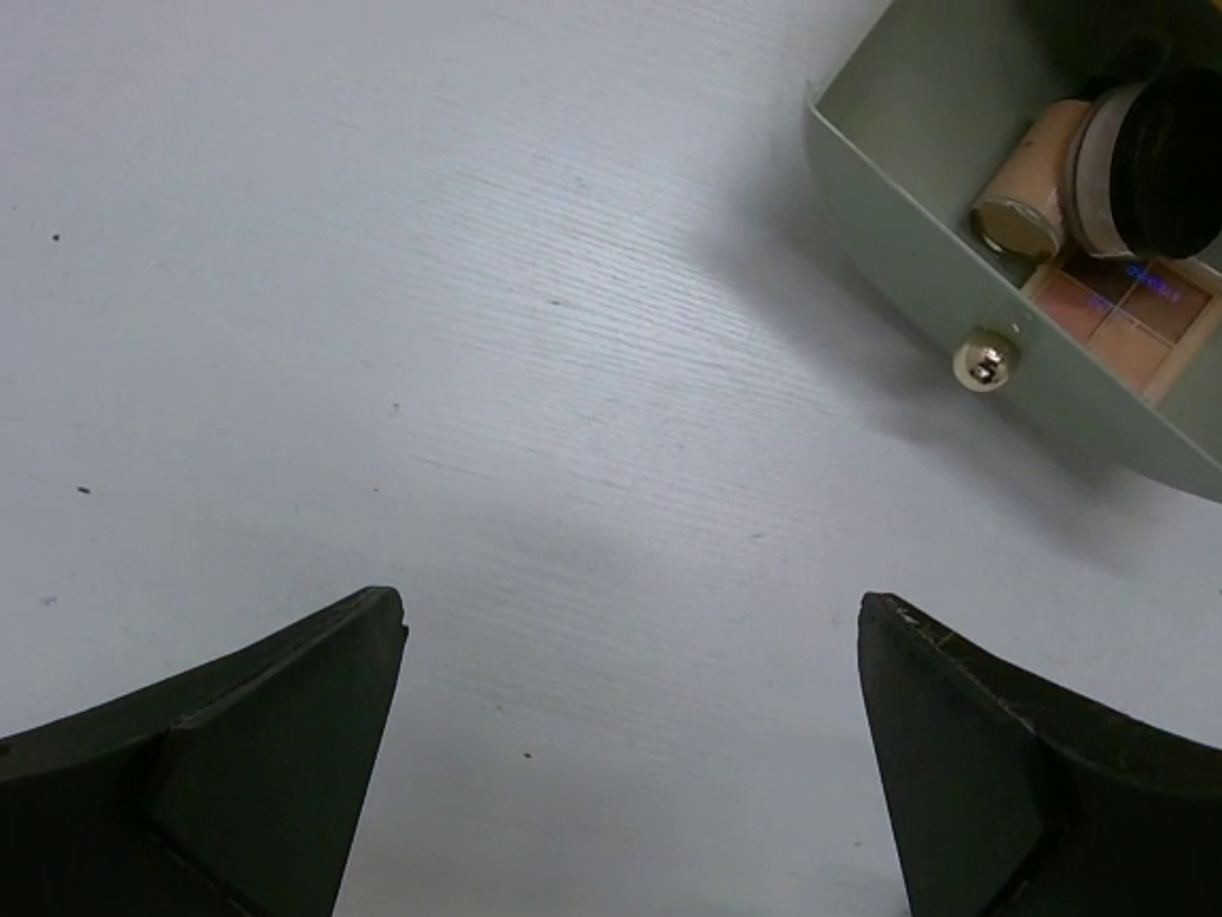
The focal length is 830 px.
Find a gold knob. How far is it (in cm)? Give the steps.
Position in the image: (990, 358)
Edges: (965, 387), (1005, 337)
Size in pixels = √((1005 - 965)² + (387 - 337)²) = 64 px
True size ≈ 2.1 cm
Distance = focal length · true size / size in pixels = 830 · 2.1 / 64 = 27.2 cm
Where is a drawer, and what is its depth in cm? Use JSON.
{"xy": [928, 106], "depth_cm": 31.3}
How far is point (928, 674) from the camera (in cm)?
10.9
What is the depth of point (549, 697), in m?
0.332
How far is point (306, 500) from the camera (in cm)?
31.6
